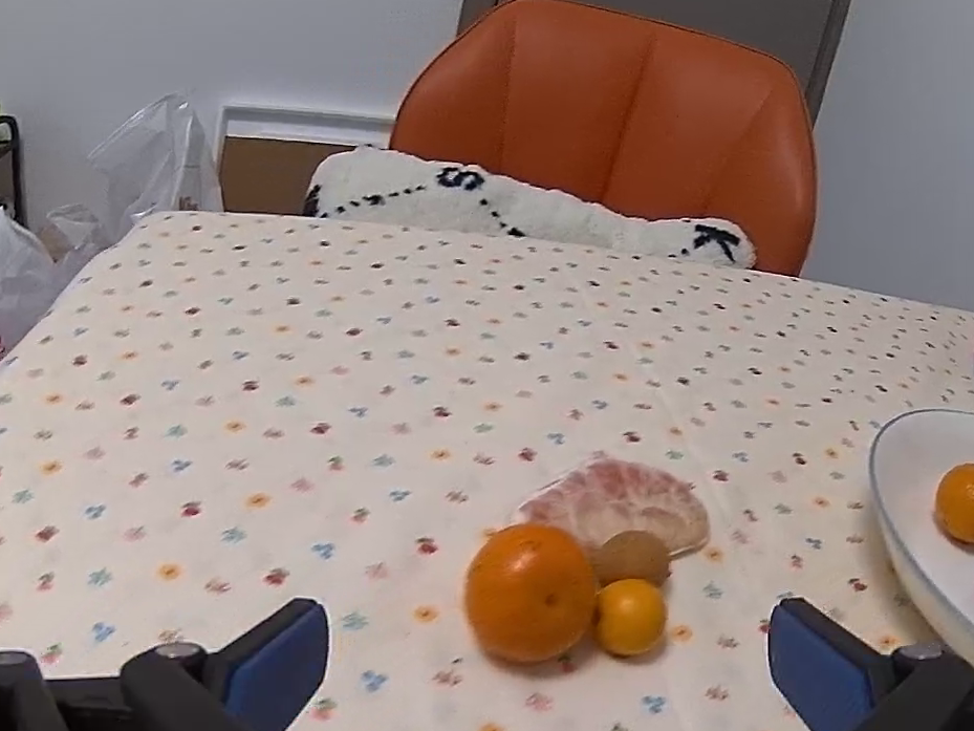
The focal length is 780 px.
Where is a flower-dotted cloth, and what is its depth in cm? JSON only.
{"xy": [255, 411], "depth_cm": 31.9}
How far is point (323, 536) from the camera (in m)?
0.269
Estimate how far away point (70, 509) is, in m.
0.246
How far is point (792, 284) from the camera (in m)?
0.595
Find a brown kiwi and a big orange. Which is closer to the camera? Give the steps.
Brown kiwi: pixel (633, 554), depth ≈ 26.6 cm
Big orange: pixel (528, 592), depth ≈ 22.6 cm
Comparison: 22.6 < 26.6
Closer: big orange
